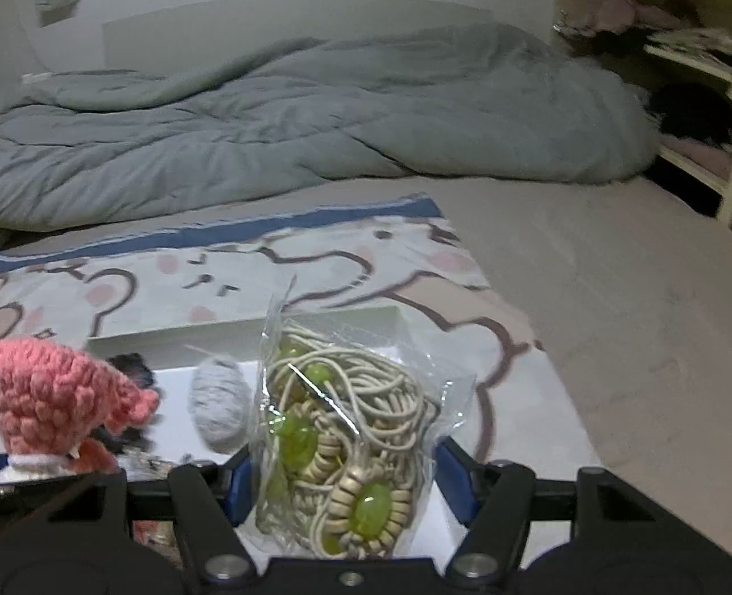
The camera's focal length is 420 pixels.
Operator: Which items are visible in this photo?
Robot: The photo shows a bed with a bunched-up duvet, a patterned cloth, a shallow white box, a clear bag of cords and green beads, a small bundle of grey yarn, a pink crocheted item, shelves and a gripper.
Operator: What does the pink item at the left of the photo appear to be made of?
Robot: It appears to be made of crocheted yarn.
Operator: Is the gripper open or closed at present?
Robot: Partly open, around a bag
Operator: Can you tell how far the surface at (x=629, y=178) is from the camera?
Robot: 85.5 cm
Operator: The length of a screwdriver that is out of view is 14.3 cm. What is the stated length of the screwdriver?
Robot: The stated length of the screwdriver is 14.3 cm.
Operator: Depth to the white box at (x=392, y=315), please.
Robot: 39.3 cm
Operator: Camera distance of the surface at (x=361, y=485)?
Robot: 11.1 cm
